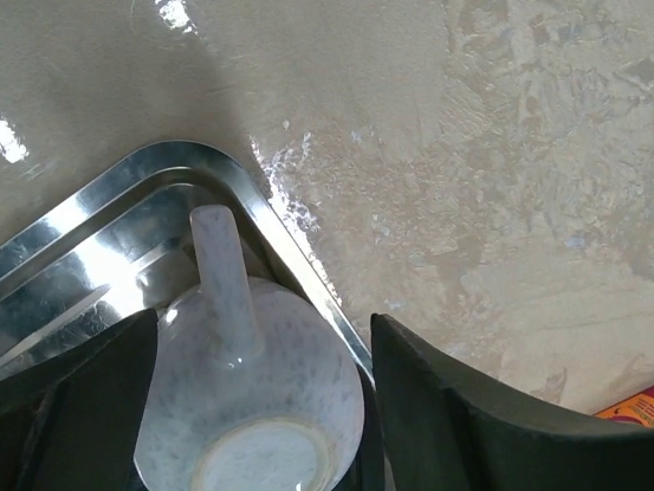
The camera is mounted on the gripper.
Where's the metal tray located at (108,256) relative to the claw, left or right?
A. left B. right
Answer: A.
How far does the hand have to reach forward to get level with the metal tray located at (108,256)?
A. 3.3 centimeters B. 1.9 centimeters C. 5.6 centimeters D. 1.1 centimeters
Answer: C.
